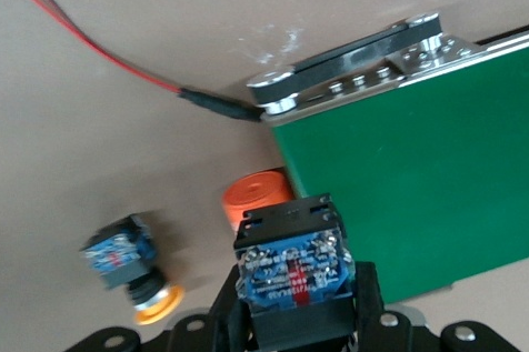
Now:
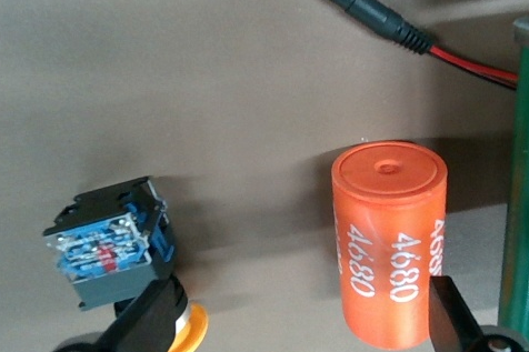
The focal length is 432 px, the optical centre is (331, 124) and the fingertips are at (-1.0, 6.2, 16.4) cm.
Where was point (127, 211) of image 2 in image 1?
[121, 233]
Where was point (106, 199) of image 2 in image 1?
[111, 228]
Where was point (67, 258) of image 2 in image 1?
[92, 262]
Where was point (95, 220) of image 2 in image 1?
[104, 239]
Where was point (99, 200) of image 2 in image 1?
[108, 230]
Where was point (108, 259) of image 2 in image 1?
[114, 260]
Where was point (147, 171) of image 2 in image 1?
[133, 211]
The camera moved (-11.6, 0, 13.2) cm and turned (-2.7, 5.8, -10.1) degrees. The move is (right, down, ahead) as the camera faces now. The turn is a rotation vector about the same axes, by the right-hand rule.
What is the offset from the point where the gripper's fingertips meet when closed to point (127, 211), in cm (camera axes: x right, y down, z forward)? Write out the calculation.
Match in image 1: (121, 233)
Lens distortion: small
Without the rotation = (121, 233) rotated by (2.7, -5.8, 10.1) degrees = (51, 173)
Shift in x = 51 − 127 = -76 px
Pixels from centre = 51 − 331 = -280 px
Depth = (focal length × move right − pixels from centre × move ahead) / shift = (432 × (-11.6) − (-280) × 13.2) / (-76) = (-5011.2 − (-3696)) / (-76) = -1315.2 / (-76) = 17.3 cm
Right of the camera = (x − centre x) × depth / focal length = (127 − 331) × 17.3 / 432 = -8.2 cm
Down from the camera = (y − centre y) × depth / focal length = (211 − 124) × 17.3 / 432 = 3.5 cm
Offset = (right, down, depth) − fingertips = (-8.2, 3.5, 17.3) − (-1.0, 6.2, 16.4) = (-7.2, -2.7, 0.9) cm
If I closed now, would that point be between the fingertips? no
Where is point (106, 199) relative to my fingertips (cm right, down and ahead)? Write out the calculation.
Match in image 1: (111, 228)
Lens distortion: small
Without the rotation = (111, 228) rotated by (2.7, -5.8, 10.1) degrees = (41, 166)
Shift in x = 41 − 106 = -65 px
Pixels from centre = 41 − 331 = -290 px
Depth = (focal length × move right − pixels from centre × move ahead) / shift = (432 × (-11.6) − (-290) × 13.2) / (-65) = (-5011.2 − (-3828)) / (-65) = -1183.2 / (-65) = 18.2 cm
Right of the camera = (x − centre x) × depth / focal length = (106 − 331) × 18.2 / 432 = -9.5 cm
Down from the camera = (y − centre y) × depth / focal length = (199 − 124) × 18.2 / 432 = 3.2 cm
Offset = (right, down, depth) − fingertips = (-9.5, 3.2, 18.2) − (-1.0, 6.2, 16.4) = (-8.5, -3.0, 1.8) cm
If I closed now, would that point be between the fingertips? no
